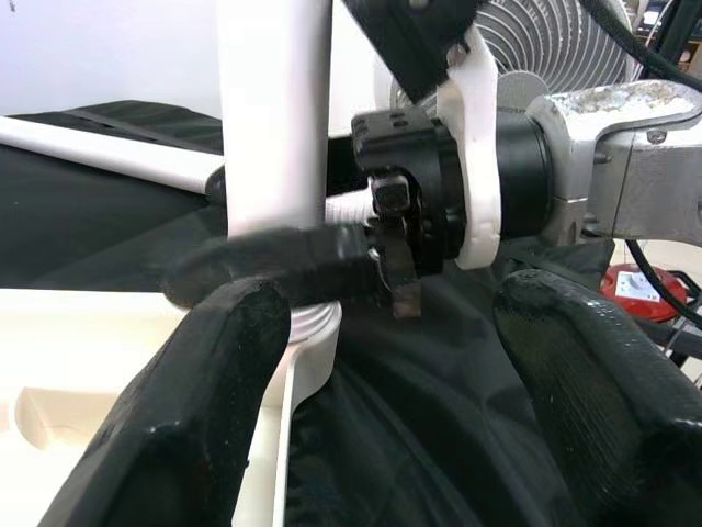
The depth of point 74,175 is 34.6 cm.
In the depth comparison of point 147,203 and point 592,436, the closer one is point 592,436.
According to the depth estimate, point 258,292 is 8.7 cm from the camera.
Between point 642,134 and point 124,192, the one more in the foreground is point 642,134.
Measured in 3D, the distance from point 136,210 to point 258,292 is 25.9 cm.
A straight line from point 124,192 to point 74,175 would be 5.8 cm long.
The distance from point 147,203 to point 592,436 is 31.5 cm.
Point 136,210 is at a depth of 30.5 cm.
